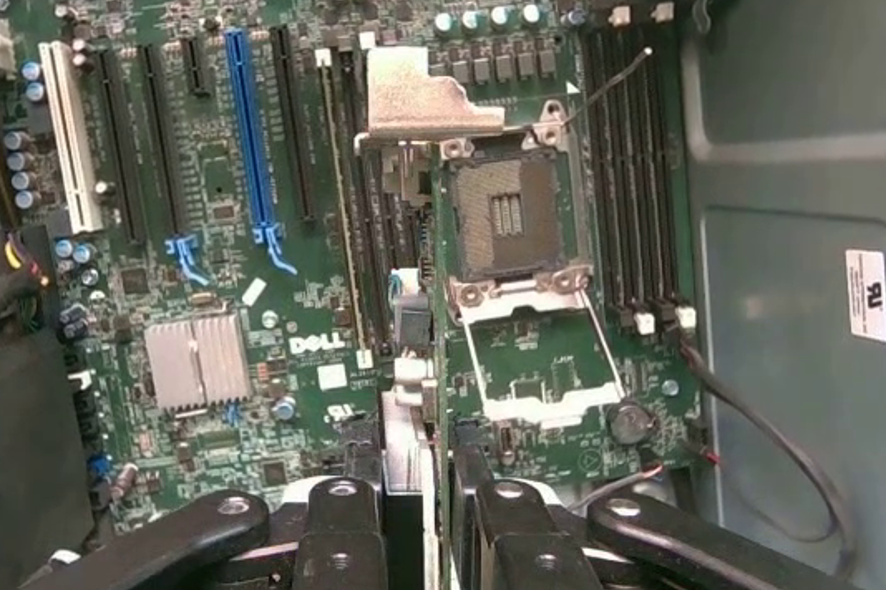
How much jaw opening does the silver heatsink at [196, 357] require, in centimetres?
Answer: ~4.4 centimetres
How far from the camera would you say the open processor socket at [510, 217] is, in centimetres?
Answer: ~31.6 centimetres
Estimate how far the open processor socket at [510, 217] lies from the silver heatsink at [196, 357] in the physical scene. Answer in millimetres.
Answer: ~164 millimetres
